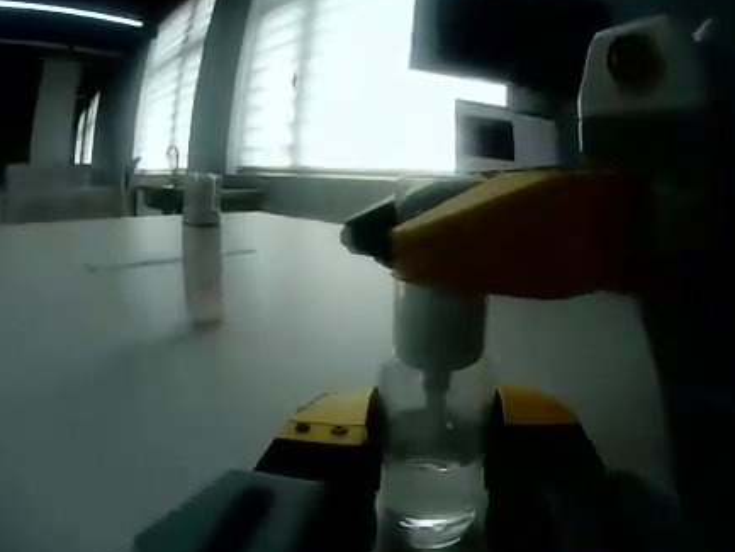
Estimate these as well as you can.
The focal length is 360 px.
(1) Tell me if the point at (474, 284) is farther away than the point at (196, 2).
Solution: no
(2) Where along the depth axis is the point at (620, 338), counting from the camera?
Solution: Somewhere near 0.263 m.
(3) Seen from the camera, which is farther off, the point at (544, 248) or the point at (345, 72)?
Solution: The point at (345, 72) is further.
